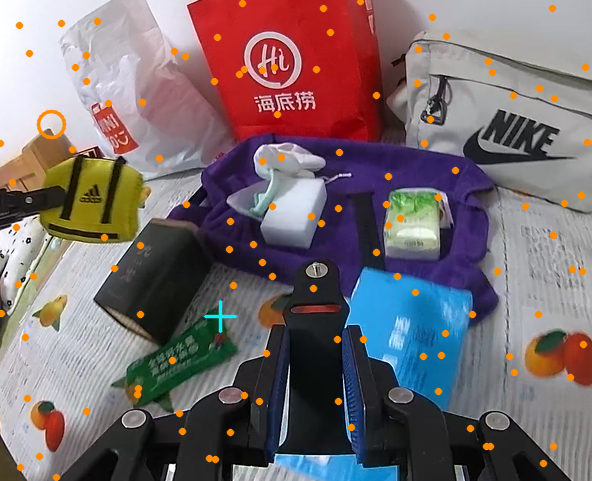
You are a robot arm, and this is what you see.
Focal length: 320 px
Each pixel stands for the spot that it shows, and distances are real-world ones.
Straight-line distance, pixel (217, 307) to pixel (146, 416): 26.0 cm.
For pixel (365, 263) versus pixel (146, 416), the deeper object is pixel (365, 263).
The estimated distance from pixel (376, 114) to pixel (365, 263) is 25.3 cm.
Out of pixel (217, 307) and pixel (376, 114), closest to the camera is pixel (217, 307).
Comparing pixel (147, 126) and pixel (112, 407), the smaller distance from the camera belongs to pixel (112, 407).
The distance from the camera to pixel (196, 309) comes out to 32.1 cm.
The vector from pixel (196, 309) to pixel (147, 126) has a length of 29.7 cm.
